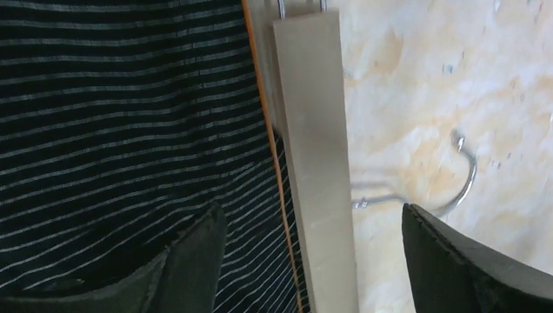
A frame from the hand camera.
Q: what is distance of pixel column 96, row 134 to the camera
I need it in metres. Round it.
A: Approximately 0.13 m.
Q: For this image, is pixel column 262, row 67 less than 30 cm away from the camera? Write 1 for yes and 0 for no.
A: 1
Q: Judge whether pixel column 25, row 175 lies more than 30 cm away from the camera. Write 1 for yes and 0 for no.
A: 0
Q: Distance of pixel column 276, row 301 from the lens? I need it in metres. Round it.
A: It's 0.19 m away.
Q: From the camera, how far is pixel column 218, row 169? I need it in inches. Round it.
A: Estimated at 6 in.
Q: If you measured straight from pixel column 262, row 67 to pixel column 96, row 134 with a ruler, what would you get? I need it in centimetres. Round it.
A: Roughly 7 cm.
